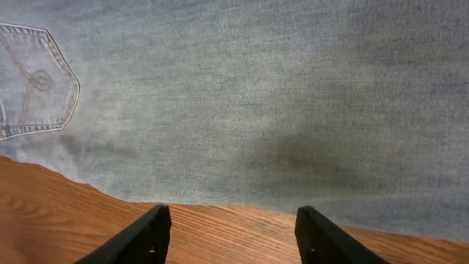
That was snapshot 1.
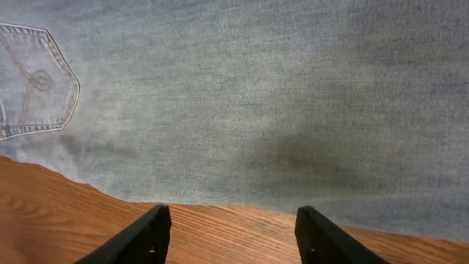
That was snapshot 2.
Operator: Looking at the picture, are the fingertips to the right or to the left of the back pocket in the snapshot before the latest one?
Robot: Right.
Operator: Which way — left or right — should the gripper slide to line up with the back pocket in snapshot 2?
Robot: Left.
